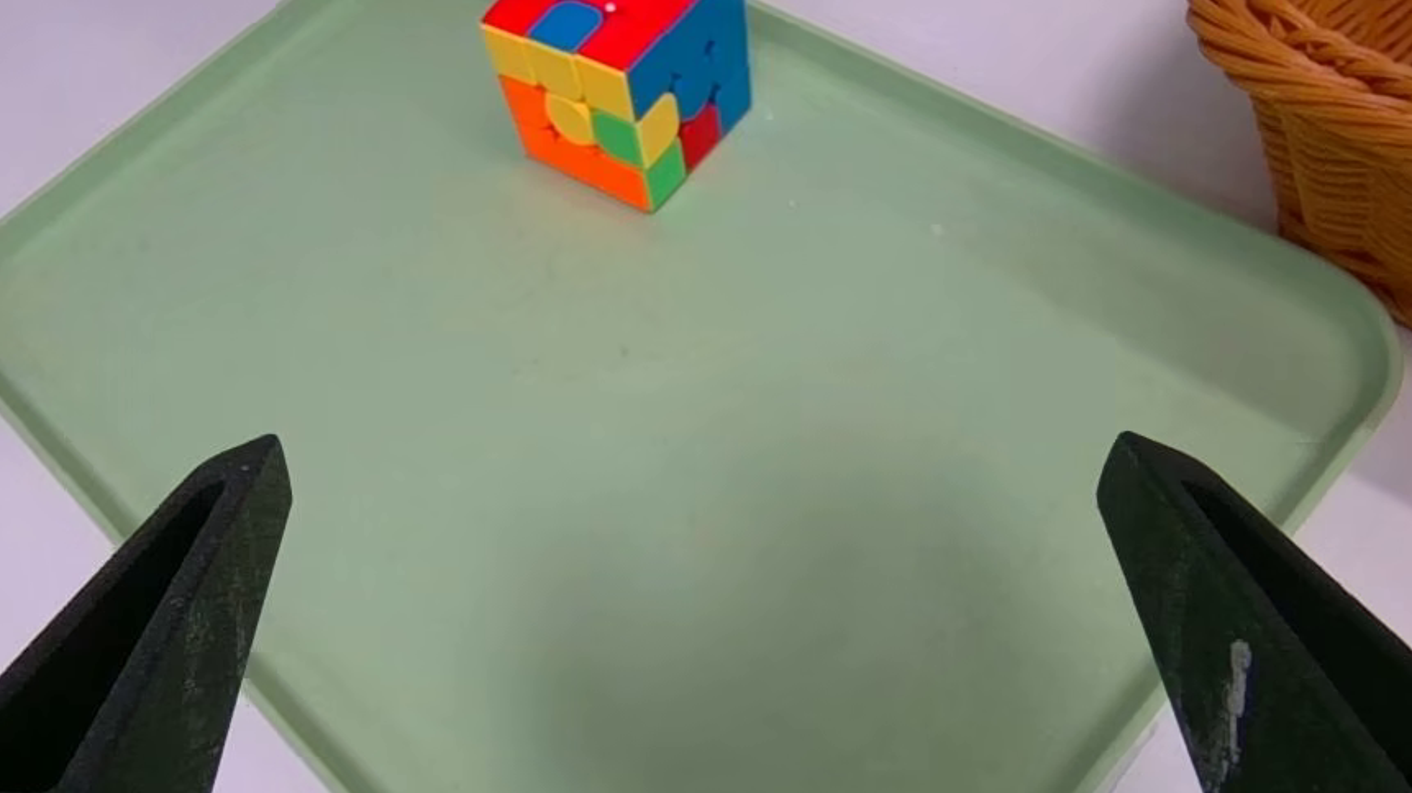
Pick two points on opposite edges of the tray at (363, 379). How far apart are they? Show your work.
True span ≈ 27.3 cm
Opposite edges: (307, 758), (1020, 121)
Span in the image = √((1020 - 307)² + (758 - 121)²) = 956 px
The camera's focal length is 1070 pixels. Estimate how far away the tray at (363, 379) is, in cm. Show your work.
Depth = focal length · true span / span in the image = 1070 · 27.3 / 956 = 30.6 cm
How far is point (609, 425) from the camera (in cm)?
30.1
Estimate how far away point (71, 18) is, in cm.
45.2
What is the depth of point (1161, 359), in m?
0.279
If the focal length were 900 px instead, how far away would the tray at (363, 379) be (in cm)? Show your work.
Depth = focal length · true span / span in the image = 900 · 27.3 / 956 = 25.7 cm
